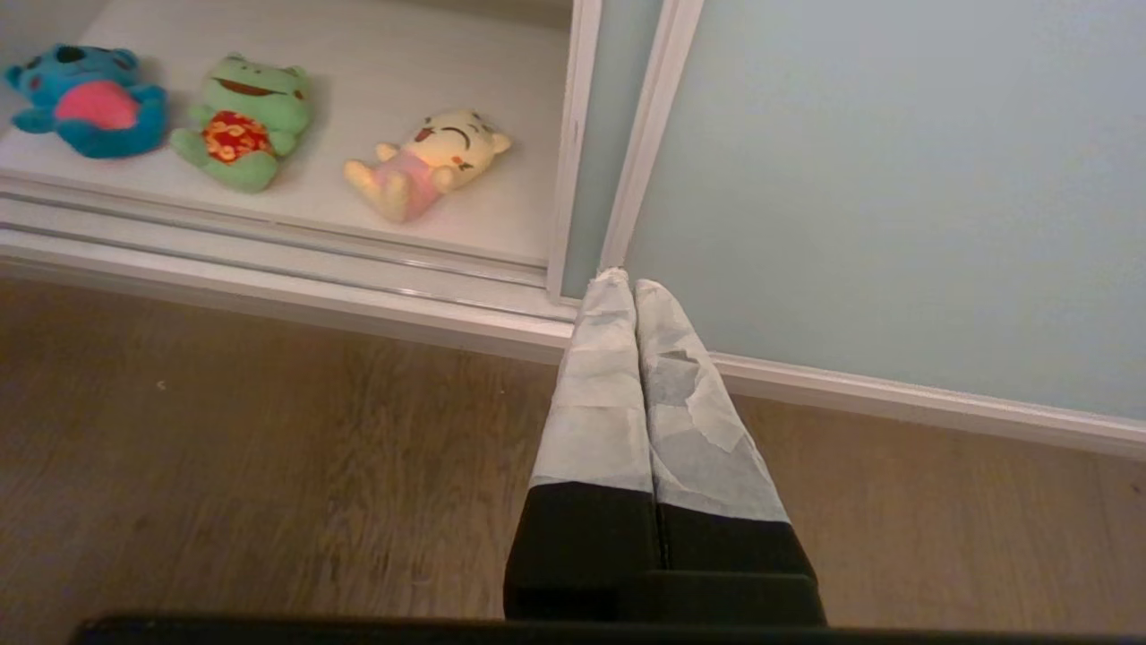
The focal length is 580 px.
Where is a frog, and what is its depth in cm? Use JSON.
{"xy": [252, 113], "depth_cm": 72.3}
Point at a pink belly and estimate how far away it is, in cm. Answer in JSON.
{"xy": [97, 101], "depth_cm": 69.7}
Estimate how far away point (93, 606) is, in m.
0.587
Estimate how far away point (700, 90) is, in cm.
36.2
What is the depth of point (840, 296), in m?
0.564
